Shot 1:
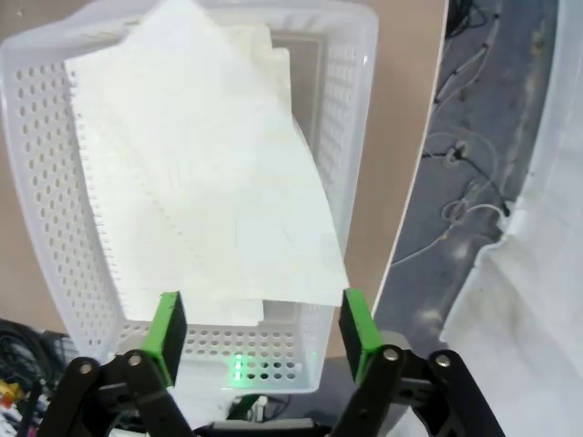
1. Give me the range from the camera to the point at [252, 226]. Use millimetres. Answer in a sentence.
The point at [252, 226] appears at a camera distance of 255 mm.
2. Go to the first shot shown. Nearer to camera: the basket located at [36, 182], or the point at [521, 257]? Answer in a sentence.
Of the point at [521, 257] and the basket located at [36, 182], the one nearer the lens is the basket located at [36, 182].
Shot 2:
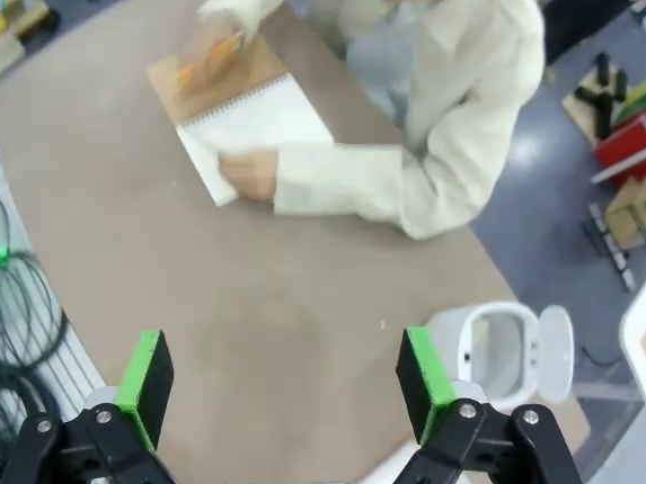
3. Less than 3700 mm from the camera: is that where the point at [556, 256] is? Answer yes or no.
yes
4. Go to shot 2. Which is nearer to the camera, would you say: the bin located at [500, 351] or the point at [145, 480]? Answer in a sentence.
Between the bin located at [500, 351] and the point at [145, 480], the one more in the foreground is the point at [145, 480].
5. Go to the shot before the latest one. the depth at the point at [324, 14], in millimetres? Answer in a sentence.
The scene depth at the point at [324, 14] is 132 mm.
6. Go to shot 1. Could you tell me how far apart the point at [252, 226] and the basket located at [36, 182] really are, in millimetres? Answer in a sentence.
The direct distance between the point at [252, 226] and the basket located at [36, 182] works out to 165 mm.
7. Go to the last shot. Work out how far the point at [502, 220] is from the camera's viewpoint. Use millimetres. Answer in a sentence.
The point at [502, 220] appears at a camera distance of 1658 mm.
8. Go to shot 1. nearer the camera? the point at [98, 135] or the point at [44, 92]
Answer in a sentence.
Weighing the point at [98, 135] against the point at [44, 92] for camera distance, the nearer is the point at [44, 92].
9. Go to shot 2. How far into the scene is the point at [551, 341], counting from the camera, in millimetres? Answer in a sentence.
Measured from the camera, the point at [551, 341] is 437 mm away.
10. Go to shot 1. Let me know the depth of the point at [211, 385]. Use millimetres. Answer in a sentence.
Seen from the camera, the point at [211, 385] lies at a depth of 259 mm.
